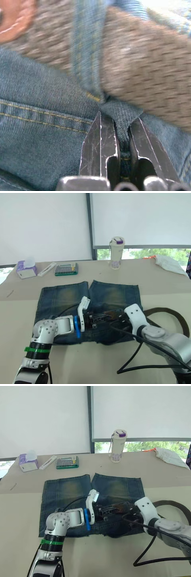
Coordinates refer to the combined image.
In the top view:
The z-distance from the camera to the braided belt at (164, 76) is 7.1 centimeters.
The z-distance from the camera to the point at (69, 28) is 7.0 centimeters.
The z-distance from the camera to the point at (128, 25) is 7.0 centimeters.
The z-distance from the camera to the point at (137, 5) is 7.5 centimeters.
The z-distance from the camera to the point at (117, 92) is 7.3 centimeters.
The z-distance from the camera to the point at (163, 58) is 7.0 centimeters.
